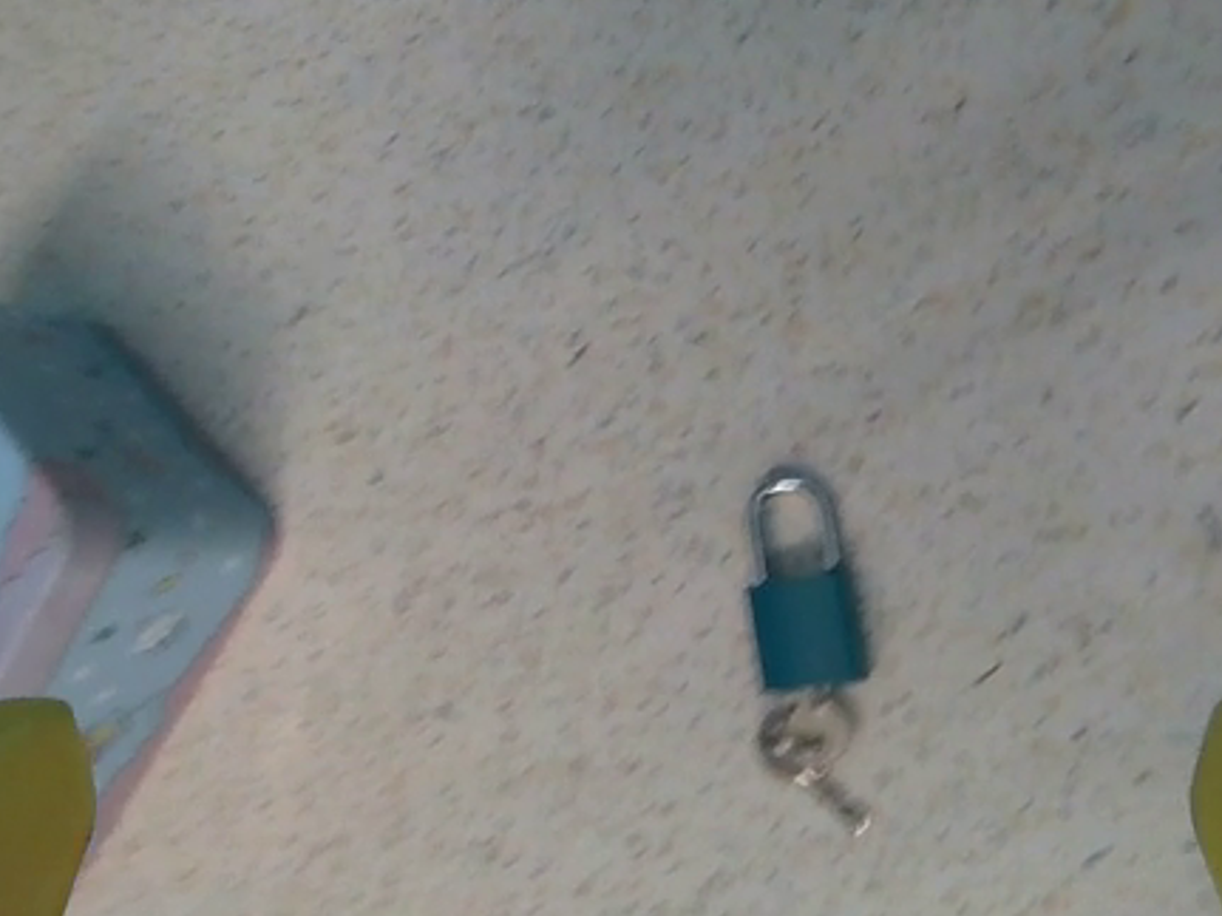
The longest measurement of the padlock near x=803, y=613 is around 5.1 centimetres.
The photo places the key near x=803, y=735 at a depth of 25.0 centimetres.
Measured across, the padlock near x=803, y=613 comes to 2.1 centimetres.
